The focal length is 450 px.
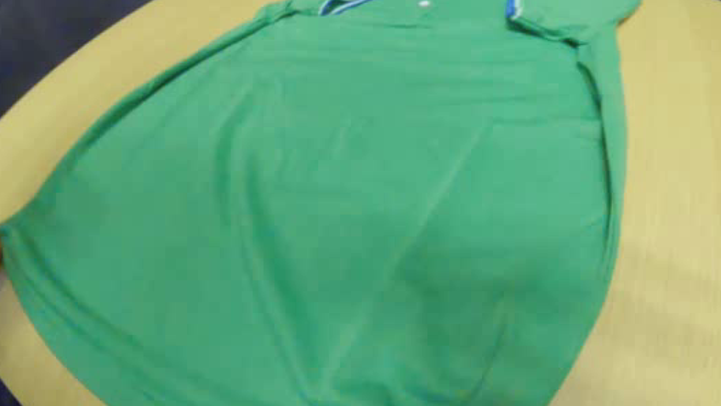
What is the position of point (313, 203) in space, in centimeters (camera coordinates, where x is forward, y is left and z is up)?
(22.1, 2.4, 0.1)

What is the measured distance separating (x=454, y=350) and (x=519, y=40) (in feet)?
0.929

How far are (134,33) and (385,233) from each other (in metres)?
0.566

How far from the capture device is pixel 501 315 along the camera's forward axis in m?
0.161

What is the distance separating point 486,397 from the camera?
5.46 inches

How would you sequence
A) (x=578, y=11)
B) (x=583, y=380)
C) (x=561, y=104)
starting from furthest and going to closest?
1. (x=578, y=11)
2. (x=561, y=104)
3. (x=583, y=380)

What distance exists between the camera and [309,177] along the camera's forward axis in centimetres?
23.5

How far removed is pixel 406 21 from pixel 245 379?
33.7 centimetres

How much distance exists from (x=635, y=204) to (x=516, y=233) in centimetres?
6.8

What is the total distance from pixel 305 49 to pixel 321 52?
0.019 meters

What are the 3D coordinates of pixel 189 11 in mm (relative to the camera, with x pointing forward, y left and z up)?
(519, 241, 312)

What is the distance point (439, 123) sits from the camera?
0.250 metres

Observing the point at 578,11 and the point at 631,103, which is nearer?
the point at 631,103

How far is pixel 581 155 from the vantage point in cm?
21.7

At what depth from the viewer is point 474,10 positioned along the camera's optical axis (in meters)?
0.362

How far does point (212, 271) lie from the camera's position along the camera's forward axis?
8.04 inches

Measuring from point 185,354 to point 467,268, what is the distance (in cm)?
13.3

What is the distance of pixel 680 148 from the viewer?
0.695 feet

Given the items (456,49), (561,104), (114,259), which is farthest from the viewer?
(456,49)

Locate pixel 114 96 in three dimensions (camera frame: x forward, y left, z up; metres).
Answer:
(0.381, 0.248, 0.136)

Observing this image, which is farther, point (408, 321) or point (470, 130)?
point (470, 130)

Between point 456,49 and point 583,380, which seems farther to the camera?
point 456,49

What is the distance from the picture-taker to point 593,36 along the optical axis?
0.987ft
